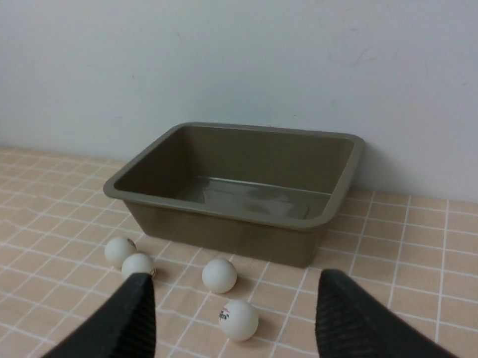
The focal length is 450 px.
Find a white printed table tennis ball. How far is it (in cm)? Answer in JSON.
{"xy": [237, 316], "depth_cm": 44.5}
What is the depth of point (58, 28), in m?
0.752
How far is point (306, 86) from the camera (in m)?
0.630
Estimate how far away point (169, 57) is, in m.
0.693
